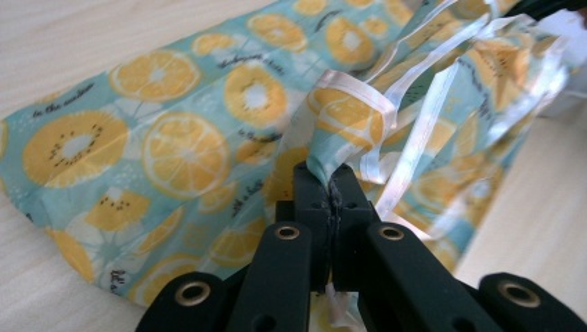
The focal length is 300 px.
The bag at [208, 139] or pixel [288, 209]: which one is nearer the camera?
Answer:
Pixel [288, 209].
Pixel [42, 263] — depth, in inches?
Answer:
5.5 inches.
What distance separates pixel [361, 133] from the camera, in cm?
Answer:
10.2 centimetres.
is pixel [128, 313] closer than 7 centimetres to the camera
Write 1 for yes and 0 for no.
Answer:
0
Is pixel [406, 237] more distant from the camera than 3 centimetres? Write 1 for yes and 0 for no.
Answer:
1
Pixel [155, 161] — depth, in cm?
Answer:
17.4 centimetres.
